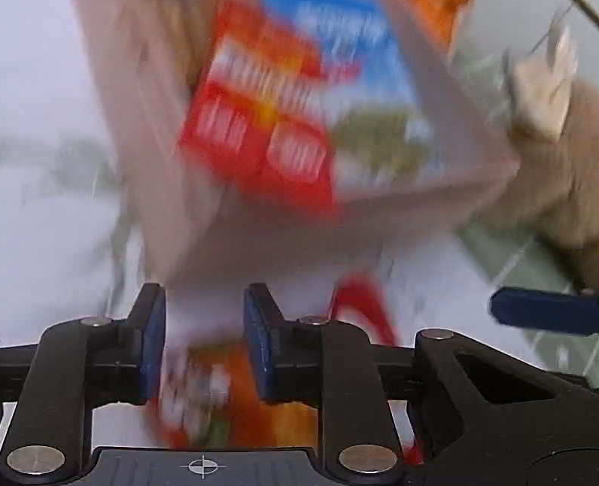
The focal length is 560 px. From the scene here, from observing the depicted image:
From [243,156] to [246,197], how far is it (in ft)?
0.047

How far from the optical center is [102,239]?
0.233 m

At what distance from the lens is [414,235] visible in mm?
316

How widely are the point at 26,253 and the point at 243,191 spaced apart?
9.7 cm

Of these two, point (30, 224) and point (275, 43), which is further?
point (275, 43)

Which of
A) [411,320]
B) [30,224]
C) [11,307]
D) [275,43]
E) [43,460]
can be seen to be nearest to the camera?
[43,460]

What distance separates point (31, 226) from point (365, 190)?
0.461 feet

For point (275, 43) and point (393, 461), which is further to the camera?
point (275, 43)

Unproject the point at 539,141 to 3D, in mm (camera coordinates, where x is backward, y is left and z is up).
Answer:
(-340, -159, 60)

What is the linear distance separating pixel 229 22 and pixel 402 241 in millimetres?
153

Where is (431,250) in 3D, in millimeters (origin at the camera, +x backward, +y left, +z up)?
(-335, -80, -6)

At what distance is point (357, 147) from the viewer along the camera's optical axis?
274 millimetres

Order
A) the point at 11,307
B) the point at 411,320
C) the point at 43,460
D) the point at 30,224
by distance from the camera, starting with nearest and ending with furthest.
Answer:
the point at 43,460 < the point at 11,307 < the point at 30,224 < the point at 411,320

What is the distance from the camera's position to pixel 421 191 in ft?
0.840

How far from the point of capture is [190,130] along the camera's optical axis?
0.606 feet

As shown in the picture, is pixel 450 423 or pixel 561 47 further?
pixel 561 47

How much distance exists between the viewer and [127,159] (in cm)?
24.9

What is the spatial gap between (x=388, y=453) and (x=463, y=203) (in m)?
0.253

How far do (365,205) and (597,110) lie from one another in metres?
0.219

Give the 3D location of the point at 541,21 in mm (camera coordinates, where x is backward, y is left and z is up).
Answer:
(-1036, -525, 435)

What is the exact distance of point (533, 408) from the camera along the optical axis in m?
0.075

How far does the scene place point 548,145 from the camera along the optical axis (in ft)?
1.107

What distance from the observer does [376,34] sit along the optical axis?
1.047ft
